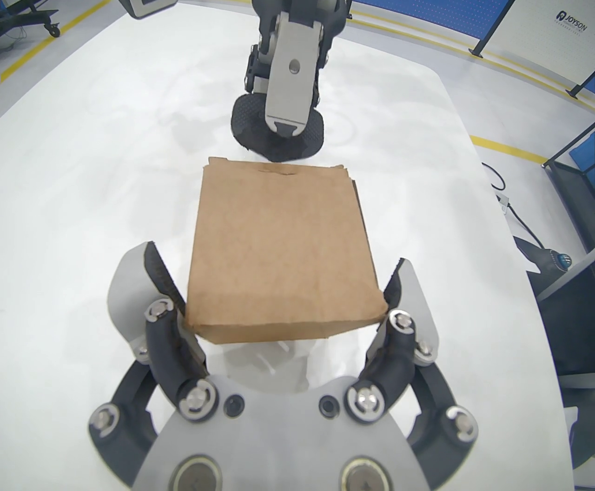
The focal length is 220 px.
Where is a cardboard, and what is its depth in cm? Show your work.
Location: (281, 265)
Endpoints: (193, 249), (372, 261)
Apparent size = sqrt((372 - 193)^2 + (261 - 249)^2) = 179 px
Actual size ≈ 7.8 cm
Distance from the camera = focal length * actual size / apparent size = 220 * 7.8 / 179 = 9.6 cm
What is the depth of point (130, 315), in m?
0.074
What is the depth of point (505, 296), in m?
0.206
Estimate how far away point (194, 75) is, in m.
0.278
